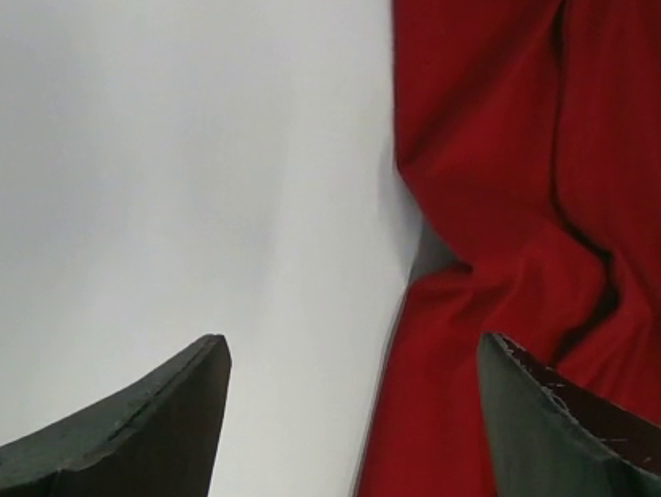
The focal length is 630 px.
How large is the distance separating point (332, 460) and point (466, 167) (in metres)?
0.16

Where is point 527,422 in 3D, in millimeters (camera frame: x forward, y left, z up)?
(107, -35, -30)

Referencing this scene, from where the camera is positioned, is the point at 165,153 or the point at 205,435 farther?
the point at 165,153

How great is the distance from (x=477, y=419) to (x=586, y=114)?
0.581 ft

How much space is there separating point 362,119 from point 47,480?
0.26 metres

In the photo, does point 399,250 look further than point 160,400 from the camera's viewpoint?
Yes

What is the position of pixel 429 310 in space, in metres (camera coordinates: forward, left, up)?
(0.320, -0.051, -0.031)

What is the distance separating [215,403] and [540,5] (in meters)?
0.28

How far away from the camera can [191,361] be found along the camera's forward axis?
0.402 feet

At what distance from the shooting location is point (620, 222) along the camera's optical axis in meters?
0.36

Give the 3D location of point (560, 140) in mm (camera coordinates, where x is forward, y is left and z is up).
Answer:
(331, -123, 58)

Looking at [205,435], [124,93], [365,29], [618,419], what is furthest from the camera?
[365,29]

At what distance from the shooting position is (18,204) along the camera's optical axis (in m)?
0.25

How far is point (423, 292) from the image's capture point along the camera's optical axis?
0.32 m

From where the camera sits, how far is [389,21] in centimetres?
30.1

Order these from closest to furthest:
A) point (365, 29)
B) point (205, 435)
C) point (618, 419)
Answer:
point (618, 419) < point (205, 435) < point (365, 29)

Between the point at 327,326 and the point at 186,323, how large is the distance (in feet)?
0.22

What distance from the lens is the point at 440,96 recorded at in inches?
12.13

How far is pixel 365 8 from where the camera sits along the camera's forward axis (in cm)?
29.6

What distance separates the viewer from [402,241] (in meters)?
0.32

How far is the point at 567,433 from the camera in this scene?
8.6 centimetres

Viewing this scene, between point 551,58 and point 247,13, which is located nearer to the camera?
point 247,13

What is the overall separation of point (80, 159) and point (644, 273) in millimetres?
320
